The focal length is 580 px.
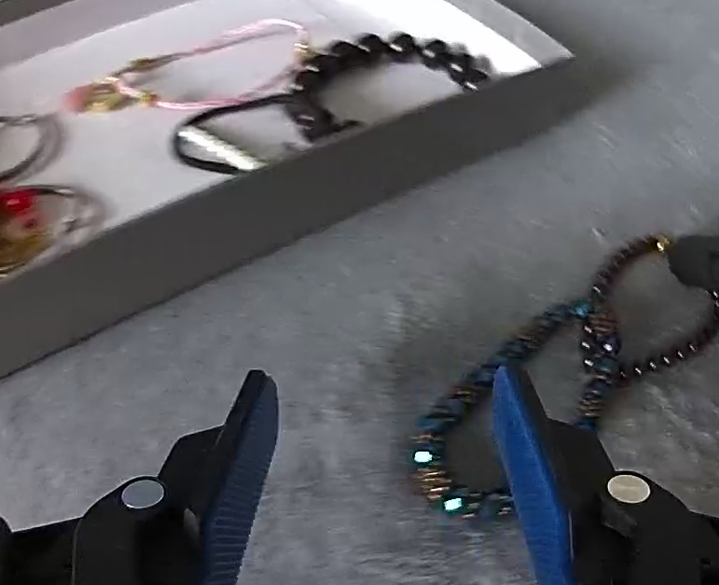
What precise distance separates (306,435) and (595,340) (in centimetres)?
8.8

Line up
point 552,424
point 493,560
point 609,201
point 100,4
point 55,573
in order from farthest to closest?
1. point 100,4
2. point 609,201
3. point 493,560
4. point 552,424
5. point 55,573

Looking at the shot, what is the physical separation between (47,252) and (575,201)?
187 millimetres

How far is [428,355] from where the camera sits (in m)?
0.157

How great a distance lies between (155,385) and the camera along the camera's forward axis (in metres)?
0.145

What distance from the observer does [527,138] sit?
0.221m

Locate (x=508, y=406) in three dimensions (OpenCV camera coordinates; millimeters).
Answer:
(28, 22, 106)

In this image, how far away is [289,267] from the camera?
6.83 inches

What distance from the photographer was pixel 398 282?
0.172 meters

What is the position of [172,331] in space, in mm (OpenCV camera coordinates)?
(-52, 12, 156)

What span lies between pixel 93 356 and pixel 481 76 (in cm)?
18.3

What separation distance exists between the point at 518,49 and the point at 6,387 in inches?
8.98

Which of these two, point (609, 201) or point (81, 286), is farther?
point (609, 201)

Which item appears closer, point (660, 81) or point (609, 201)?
point (609, 201)

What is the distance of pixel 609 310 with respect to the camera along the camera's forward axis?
0.169 m

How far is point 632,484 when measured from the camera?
76 mm

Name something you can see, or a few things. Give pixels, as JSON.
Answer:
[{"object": "blue bracelet", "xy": [473, 395]}]

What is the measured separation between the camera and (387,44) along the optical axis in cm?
24.2
